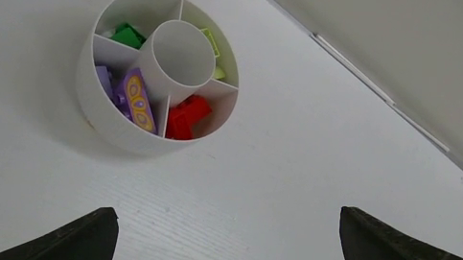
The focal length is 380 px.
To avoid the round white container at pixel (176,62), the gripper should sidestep right.
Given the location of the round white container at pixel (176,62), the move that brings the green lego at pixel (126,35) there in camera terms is 4.6 cm to the right, 2.1 cm down and 2.0 cm forward.
